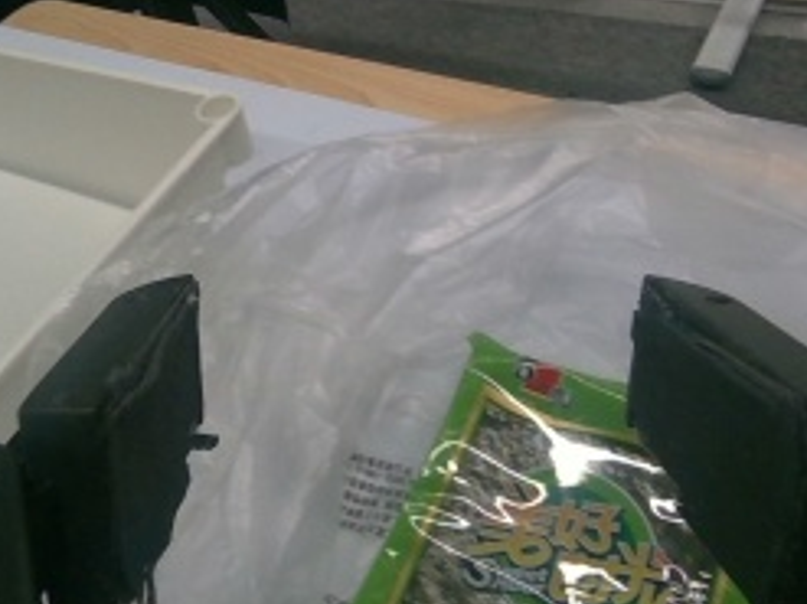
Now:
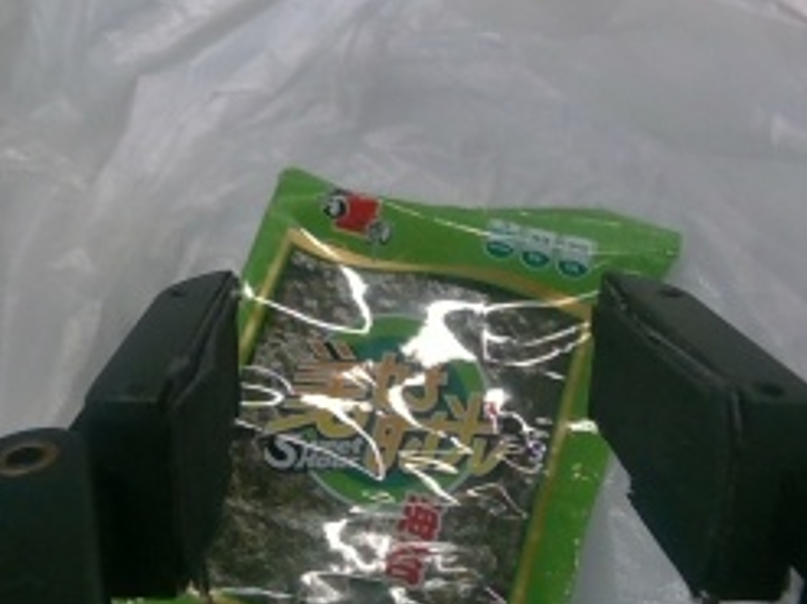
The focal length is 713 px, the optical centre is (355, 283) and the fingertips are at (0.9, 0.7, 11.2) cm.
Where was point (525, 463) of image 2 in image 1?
out of view
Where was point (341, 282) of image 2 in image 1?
[527, 434]
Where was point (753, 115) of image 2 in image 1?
out of view
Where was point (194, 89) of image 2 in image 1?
[396, 256]
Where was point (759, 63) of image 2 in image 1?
out of view
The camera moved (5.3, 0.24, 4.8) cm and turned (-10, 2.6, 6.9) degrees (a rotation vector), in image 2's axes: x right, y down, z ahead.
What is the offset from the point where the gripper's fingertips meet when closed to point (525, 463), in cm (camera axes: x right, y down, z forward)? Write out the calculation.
Match in image 1: out of view, so can't triangulate
Estimated depth ≈ 16.8 cm
Right of the camera = (x - centre x) * depth / focal length = (525 - 355) * 16.8 / 713 = 4.0 cm
Down from the camera = (y - centre y) * depth / focal length = (463 - 283) * 16.8 / 713 = 4.2 cm
From the fingertips = (right, down, depth) - fingertips = (4.0, 4.2, 16.8) - (0.9, 0.7, 11.2) = (3.1, 3.5, 5.6) cm
Between the fingers? no
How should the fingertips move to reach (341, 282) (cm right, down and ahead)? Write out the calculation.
Match in image 1: (527, 434)
Lens distortion: small
With the camera's turn undone = (527, 434) rotated by (10, -2.6, -6.9) degrees = (499, 288)
Shift in x = 499 - 341 = 158 px
Pixels from centre = 499 - 355 = 144 px
Depth = (focal length * move right - pixels from centre * move ahead) / shift = (713 * 5.3 - 144 * 4.8) / 158 = (3778.9 - 691.2) / 158 = 3087.7 / 158 = 19.5 cm
Right of the camera = (x - centre x) * depth / focal length = (341 - 355) * 19.5 / 713 = -0.4 cm
Down from the camera = (y - centre y) * depth / focal length = (282 - 283) * 19.5 / 713 = 0.0 cm
From the fingertips = (right, down, depth) - fingertips = (-0.4, 0.0, 19.5) - (0.9, 0.7, 11.2) = (-1.3, -0.7, 8.3) cm
Between the fingers? no
